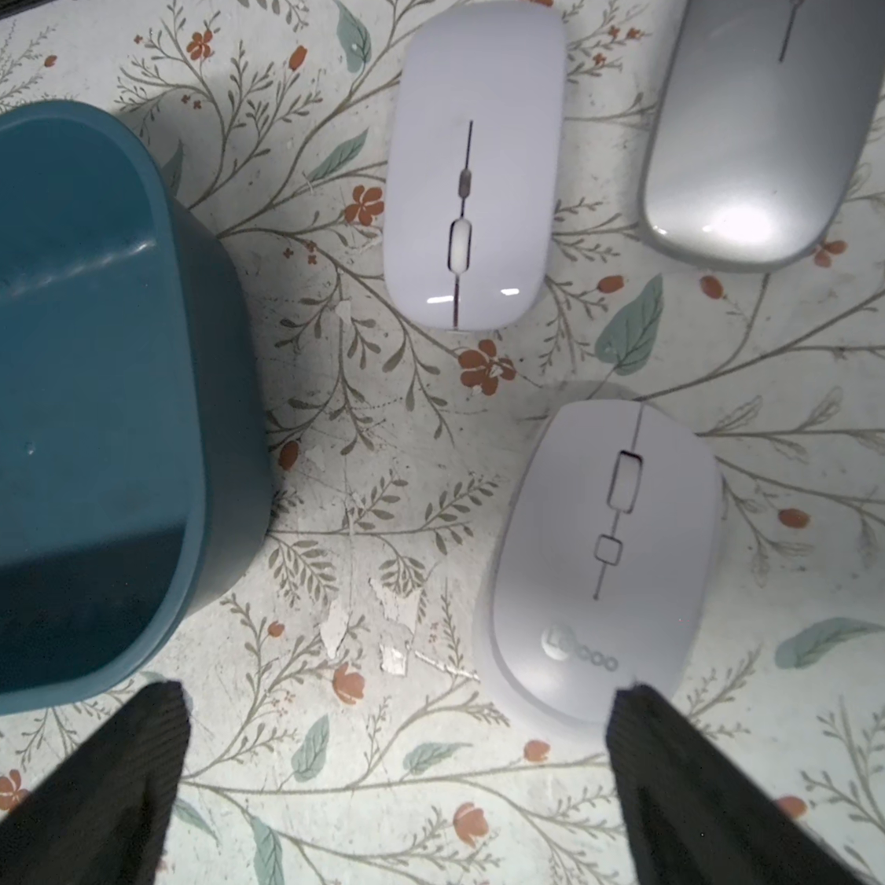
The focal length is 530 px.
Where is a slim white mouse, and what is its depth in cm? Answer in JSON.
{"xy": [475, 147], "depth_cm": 17.4}
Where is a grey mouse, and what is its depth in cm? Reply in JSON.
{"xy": [784, 42], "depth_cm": 15.4}
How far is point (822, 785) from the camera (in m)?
0.157
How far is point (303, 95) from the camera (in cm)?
22.1
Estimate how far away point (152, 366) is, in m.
0.219
